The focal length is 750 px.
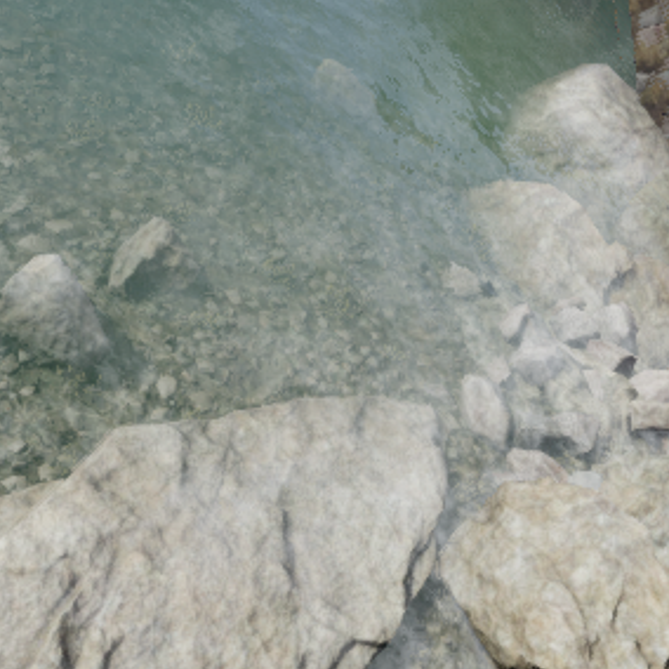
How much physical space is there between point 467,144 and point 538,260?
2834 mm

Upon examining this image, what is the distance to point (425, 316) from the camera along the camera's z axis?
33.6 ft

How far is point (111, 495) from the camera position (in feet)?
21.2

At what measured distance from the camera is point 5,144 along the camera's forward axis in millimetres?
9306

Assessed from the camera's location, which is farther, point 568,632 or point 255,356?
point 255,356

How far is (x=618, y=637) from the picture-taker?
5852mm

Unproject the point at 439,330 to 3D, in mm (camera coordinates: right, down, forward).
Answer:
(1451, 17, 10175)

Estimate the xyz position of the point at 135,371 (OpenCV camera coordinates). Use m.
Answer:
(-2.00, 0.45, 8.10)

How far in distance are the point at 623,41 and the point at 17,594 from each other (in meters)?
17.8

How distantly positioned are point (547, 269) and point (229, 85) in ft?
17.1

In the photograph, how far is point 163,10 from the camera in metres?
11.9

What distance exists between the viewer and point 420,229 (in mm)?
11385

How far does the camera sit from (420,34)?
14.5 m

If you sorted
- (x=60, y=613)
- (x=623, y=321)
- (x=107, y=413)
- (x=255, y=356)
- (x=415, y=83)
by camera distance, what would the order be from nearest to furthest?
(x=60, y=613)
(x=107, y=413)
(x=255, y=356)
(x=623, y=321)
(x=415, y=83)

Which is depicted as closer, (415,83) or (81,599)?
(81,599)

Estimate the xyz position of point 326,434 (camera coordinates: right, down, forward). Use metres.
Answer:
(-0.06, 1.11, 7.98)

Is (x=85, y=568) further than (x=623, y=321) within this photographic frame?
No

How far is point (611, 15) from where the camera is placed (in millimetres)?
18556

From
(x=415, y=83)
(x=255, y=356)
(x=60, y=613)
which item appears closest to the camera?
(x=60, y=613)

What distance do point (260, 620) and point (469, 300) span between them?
6.02 m

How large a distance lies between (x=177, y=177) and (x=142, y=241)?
1502 mm

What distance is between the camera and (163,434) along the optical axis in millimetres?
7148

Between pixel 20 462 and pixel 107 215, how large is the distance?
3.36 meters
